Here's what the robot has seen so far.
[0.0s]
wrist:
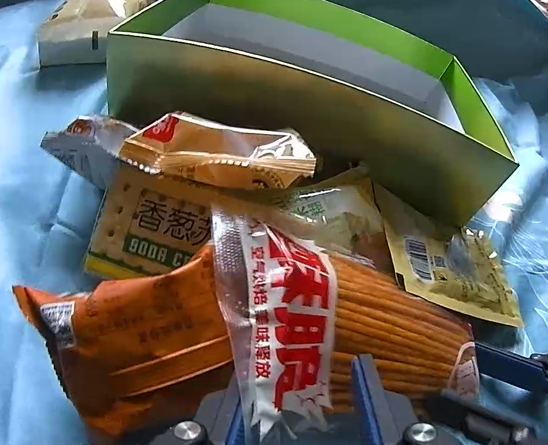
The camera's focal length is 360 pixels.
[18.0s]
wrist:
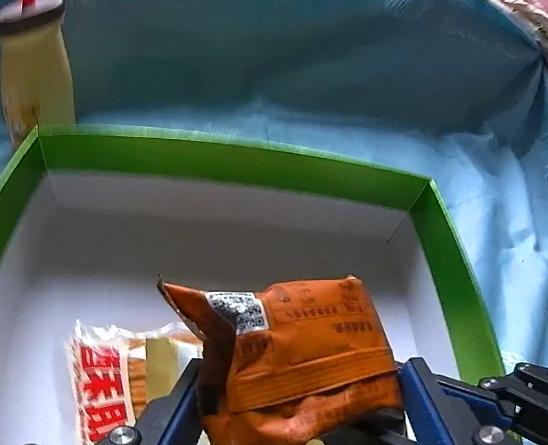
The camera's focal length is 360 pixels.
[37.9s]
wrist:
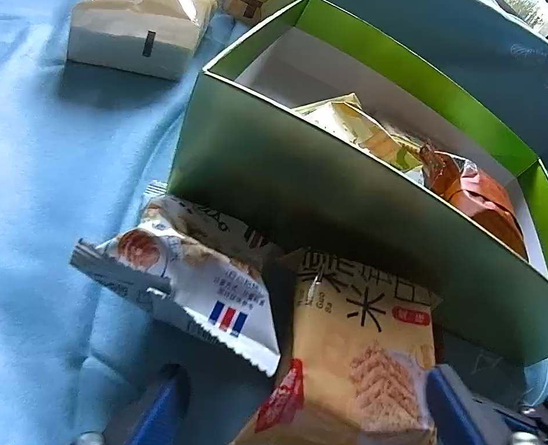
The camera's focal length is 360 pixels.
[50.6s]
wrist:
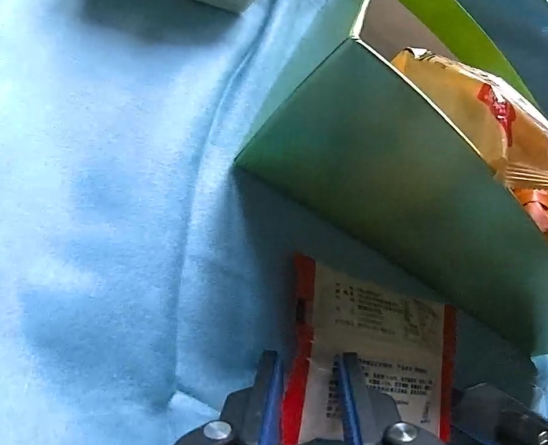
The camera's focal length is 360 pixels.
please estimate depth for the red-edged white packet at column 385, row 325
The red-edged white packet at column 385, row 325 sits about 13.6 cm away.

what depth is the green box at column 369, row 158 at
Approximately 11.0 cm.

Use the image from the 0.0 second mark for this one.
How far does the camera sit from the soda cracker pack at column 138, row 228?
About 15.0 cm from the camera.

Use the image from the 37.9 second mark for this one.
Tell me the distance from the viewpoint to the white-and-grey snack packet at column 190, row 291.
About 10.4 cm.

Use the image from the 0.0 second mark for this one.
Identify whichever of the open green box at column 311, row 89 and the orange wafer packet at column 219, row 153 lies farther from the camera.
Looks like the open green box.

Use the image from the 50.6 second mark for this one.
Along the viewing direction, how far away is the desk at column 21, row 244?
Maybe 8.0 cm.

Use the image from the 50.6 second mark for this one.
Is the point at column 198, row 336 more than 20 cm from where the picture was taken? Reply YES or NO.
NO

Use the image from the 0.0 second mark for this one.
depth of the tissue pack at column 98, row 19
Somewhere near 24.0 cm.

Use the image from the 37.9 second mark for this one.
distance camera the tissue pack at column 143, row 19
18.2 cm from the camera.

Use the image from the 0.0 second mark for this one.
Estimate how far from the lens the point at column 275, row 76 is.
About 18.0 cm from the camera.

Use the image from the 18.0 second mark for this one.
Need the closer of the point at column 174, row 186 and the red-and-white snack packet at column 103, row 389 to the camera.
Looks like the red-and-white snack packet at column 103, row 389.

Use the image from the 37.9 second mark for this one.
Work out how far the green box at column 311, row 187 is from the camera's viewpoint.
I'd estimate 13.7 cm.

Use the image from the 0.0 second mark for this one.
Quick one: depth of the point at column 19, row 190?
It's about 17.4 cm away.

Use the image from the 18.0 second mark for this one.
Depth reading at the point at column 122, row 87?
32.7 cm from the camera.

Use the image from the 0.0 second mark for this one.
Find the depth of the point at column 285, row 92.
Its depth is about 18.7 cm.

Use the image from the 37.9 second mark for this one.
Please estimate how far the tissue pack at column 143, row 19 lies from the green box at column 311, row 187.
About 15.4 cm, straight-line.

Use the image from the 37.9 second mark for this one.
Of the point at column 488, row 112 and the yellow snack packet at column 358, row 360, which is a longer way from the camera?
That's the point at column 488, row 112.

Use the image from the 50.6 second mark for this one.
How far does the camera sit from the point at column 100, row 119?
It's 10.9 cm away.

